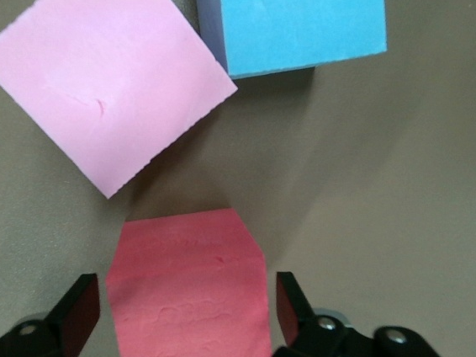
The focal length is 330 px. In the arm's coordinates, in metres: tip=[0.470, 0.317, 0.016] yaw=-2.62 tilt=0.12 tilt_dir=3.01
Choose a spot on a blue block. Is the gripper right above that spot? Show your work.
Blue block: at (291, 9)
Where the gripper would land: (187, 279)
Gap right in the image ≈ 0.036 m
Gap up in the image ≈ 0.119 m
Image right, in the arm's axes = (cos(yaw), sin(yaw)) = (cos(-2.62), sin(-2.62)) = (-0.867, -0.498)
Image up, in the arm's axes = (-sin(yaw), cos(yaw)) = (0.498, -0.867)
Move = gap right × image right + gap up × image up = 0.036 × (-0.867, -0.498) + 0.119 × (0.498, -0.867) = (0.028, -0.121) m
New position = tip + move = (0.470, 0.317) + (0.028, -0.121) = (0.498, 0.196) m
Distance to move = √(0.028² + (-0.121)²) = 0.124 m
Lined up (within 0.02 m)? 0.124 ≥ 0.02, so no
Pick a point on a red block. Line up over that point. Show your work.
Red block: at (190, 285)
Where the gripper would land: (187, 279)
Gap right in the image ≈ 0.000 m
Gap up in the image ≈ 0.018 m
Image right, in the arm's axes = (cos(yaw), sin(yaw)) = (cos(-2.62), sin(-2.62)) = (-0.867, -0.498)
Image up, in the arm's axes = (-sin(yaw), cos(yaw)) = (0.498, -0.867)
Move = gap right × image right + gap up × image up = 0.000 × (-0.867, -0.498) + 0.018 × (0.498, -0.867) = (0.009, -0.016) m
New position = tip + move = (0.470, 0.317) + (0.009, -0.016) = (0.479, 0.301) m
Distance to move = √(0.009² + (-0.016)²) = 0.018 m
Already lined up (within 0.02 m)? 0.018 < 0.02, so yes
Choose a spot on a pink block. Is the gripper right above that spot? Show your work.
Pink block: at (106, 72)
Where the gripper would land: (187, 279)
Gap right in the image ≈ -0.026 m
Gap up in the image ≈ 0.098 m
Image right, in the arm's axes = (cos(yaw), sin(yaw)) = (cos(-2.62), sin(-2.62)) = (-0.867, -0.498)
Image up, in the arm's axes = (-sin(yaw), cos(yaw)) = (0.498, -0.867)
Move = gap right × image right + gap up × image up = -0.026 × (-0.867, -0.498) + 0.098 × (0.498, -0.867) = (0.071, -0.072) m
New position = tip + move = (0.470, 0.317) + (0.071, -0.072) = (0.541, 0.245) m
Distance to move = √(0.071² + (-0.072)²) = 0.101 m
Lined up (within 0.02 m)? 0.101 ≥ 0.02, so no
